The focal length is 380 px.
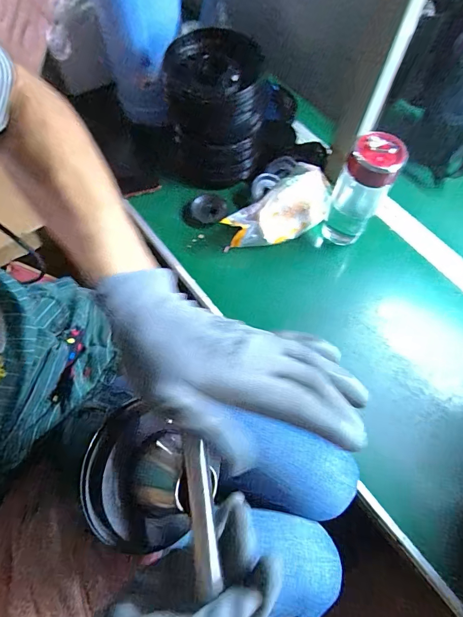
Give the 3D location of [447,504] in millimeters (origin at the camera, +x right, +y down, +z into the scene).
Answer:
(276, 250, 483)

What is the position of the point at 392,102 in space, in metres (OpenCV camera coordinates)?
(0.356, -0.457, 0.840)

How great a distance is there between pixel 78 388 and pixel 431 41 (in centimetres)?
84.6

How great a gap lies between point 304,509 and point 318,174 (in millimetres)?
496

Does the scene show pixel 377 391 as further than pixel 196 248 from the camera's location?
No

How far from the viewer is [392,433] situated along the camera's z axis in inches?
19.93

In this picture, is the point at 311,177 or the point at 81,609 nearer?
the point at 81,609

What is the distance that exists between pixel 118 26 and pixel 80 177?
1.480 feet

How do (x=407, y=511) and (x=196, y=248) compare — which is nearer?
(x=407, y=511)

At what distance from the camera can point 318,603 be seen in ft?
1.166

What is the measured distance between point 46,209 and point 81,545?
0.297 meters

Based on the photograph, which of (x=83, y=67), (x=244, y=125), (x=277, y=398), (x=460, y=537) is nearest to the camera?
(x=277, y=398)

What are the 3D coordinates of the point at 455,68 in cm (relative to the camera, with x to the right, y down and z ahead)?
(38.8, -41.6, 65.6)

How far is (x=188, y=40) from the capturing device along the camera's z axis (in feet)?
1.810

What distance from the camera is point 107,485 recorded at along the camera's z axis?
11.37 inches

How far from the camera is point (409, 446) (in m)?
0.502

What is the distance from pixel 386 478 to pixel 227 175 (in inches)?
20.25

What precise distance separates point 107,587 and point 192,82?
635mm

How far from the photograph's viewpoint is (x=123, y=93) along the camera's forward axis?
66.9 centimetres

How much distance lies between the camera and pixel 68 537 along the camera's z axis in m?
0.346

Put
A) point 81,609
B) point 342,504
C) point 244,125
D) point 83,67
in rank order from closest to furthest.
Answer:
point 81,609, point 342,504, point 244,125, point 83,67

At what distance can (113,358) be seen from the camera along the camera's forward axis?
1.408 feet

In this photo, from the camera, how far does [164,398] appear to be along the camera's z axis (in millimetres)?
221
